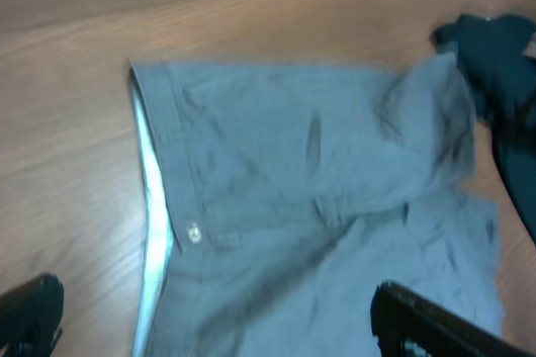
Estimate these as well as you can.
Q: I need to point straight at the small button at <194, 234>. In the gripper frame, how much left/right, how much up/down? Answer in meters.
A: To center the small button at <194, 234> on the tool axis, the gripper moves 0.028 meters to the left and 0.149 meters down.
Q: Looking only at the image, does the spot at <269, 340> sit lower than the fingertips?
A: Yes.
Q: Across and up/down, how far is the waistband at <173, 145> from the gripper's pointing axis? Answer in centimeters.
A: In the gripper's frame, pointing the fingers straight at the waistband at <173, 145> calls for a shift of 5.5 centimeters to the left and 6.7 centimeters down.
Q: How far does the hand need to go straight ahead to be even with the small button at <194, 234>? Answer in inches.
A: About 9.2 inches, forward only.
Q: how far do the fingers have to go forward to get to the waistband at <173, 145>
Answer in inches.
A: 11.6 inches ahead.
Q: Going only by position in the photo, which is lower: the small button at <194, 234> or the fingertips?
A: The fingertips are lower in the photo.
